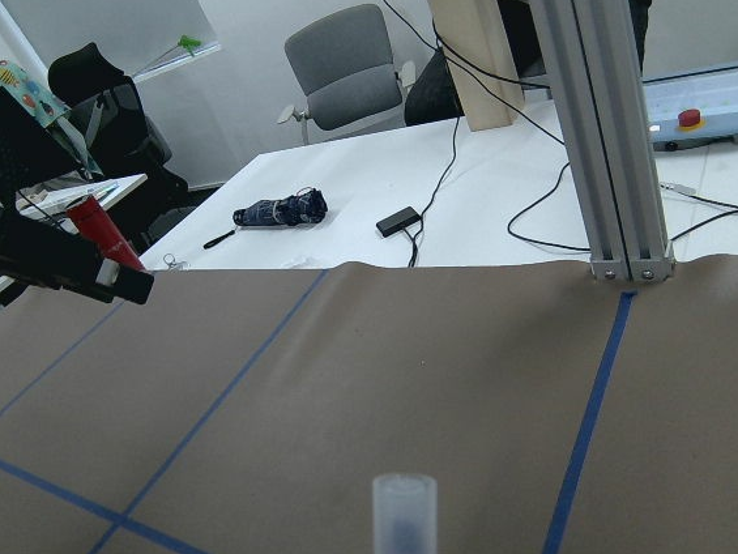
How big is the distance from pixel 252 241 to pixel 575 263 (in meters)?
0.797

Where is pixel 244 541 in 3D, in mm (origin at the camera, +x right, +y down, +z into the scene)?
(-105, 223, 504)

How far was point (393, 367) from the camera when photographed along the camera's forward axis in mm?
611

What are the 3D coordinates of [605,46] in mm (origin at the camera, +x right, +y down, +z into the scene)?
(176, -171, 454)

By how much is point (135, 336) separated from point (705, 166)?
86.3 cm

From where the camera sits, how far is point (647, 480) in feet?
1.358

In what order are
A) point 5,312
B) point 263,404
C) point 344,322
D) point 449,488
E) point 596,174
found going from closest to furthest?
point 449,488 < point 596,174 < point 263,404 < point 344,322 < point 5,312

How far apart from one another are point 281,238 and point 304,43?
5.181 feet

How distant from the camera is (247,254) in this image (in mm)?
1237

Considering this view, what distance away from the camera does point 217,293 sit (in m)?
0.902

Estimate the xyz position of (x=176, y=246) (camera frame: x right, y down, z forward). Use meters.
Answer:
(-0.458, -0.073, 1.427)

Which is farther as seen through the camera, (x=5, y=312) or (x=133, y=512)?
(x=5, y=312)

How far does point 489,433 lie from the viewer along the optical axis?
0.498 m

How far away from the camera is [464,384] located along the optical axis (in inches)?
21.75

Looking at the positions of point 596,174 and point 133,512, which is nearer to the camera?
point 596,174

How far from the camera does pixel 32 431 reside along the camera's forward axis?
0.787 m

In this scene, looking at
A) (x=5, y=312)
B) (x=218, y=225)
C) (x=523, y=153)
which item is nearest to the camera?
(x=523, y=153)

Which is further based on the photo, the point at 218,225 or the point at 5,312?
the point at 218,225

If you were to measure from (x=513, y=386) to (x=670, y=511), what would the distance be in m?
0.163

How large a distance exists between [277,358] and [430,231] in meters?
0.419

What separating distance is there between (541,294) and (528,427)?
0.168 meters

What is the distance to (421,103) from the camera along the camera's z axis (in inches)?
58.67

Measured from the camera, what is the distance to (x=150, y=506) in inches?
22.94
